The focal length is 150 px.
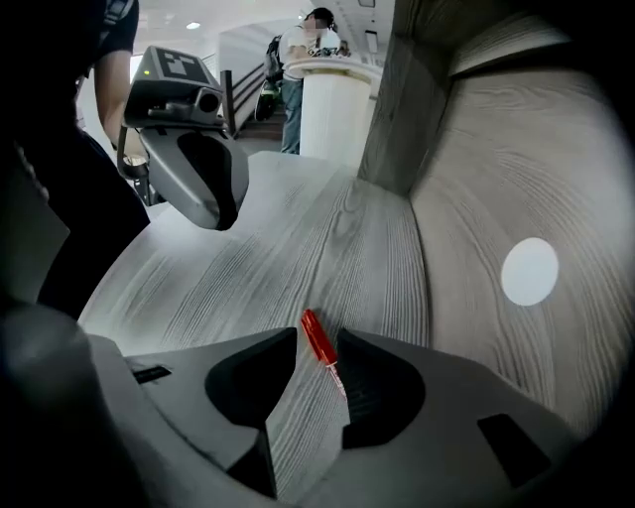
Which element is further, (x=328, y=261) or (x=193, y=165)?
(x=328, y=261)

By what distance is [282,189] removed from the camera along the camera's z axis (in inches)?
10.62

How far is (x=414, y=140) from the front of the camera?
234mm

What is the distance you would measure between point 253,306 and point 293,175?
0.289 metres

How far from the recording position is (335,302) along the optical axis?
14.3 centimetres

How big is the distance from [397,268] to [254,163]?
419 mm

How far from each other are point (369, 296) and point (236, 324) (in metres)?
0.133

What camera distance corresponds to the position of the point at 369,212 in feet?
0.791

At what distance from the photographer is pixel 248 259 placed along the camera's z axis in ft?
0.543

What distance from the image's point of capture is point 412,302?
14.2 cm

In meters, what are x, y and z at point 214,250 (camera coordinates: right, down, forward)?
(-0.131, -0.003, 0.169)

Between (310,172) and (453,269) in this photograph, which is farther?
(310,172)

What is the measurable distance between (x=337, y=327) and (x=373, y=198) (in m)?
0.245

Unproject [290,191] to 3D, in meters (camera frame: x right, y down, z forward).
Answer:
(-0.051, -0.114, 0.264)

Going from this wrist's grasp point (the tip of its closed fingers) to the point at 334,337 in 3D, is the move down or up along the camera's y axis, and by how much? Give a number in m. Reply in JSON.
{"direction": "down", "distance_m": 0.022}

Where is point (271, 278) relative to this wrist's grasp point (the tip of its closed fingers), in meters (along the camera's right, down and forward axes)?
(-0.042, -0.026, 0.047)

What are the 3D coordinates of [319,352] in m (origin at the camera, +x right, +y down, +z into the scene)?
(0.002, 0.083, 0.111)

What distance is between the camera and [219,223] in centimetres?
9.3

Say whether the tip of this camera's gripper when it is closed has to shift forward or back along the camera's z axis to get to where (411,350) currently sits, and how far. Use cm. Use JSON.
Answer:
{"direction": "back", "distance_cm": 4.8}

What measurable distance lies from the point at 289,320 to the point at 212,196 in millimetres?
117

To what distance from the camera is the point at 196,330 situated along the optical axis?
11.0cm

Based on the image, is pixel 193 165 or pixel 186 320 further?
pixel 186 320

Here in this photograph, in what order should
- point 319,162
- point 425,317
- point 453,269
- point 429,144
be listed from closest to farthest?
point 453,269, point 425,317, point 429,144, point 319,162

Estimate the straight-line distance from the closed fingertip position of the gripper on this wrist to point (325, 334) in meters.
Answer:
0.029

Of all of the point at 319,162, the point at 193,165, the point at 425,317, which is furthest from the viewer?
the point at 319,162

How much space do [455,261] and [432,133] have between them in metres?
0.284

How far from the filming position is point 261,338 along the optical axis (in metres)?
0.076
